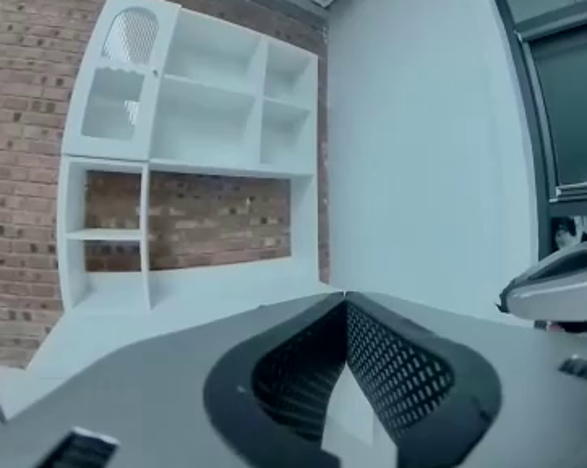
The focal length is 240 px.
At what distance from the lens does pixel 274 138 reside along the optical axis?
1268mm

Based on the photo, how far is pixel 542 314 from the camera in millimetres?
124

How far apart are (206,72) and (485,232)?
142.8 centimetres

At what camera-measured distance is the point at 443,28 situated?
2.358 feet

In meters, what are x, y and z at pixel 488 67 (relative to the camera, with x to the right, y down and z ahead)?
(0.740, -0.617, 0.597)

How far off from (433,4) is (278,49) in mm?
842

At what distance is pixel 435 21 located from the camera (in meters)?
0.743

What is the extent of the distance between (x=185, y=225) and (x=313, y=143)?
2.402 feet

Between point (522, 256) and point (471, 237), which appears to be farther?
point (471, 237)

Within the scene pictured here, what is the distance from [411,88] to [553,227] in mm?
944

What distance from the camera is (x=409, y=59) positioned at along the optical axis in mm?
910

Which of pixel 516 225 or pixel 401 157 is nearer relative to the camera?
pixel 516 225

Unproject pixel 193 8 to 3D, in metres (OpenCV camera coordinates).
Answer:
(-0.639, -1.184, 0.997)

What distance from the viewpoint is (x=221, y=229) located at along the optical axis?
4.178ft

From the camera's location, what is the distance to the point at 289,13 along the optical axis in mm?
1269

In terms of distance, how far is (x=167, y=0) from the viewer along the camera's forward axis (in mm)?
923

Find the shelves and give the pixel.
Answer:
[182, 159]
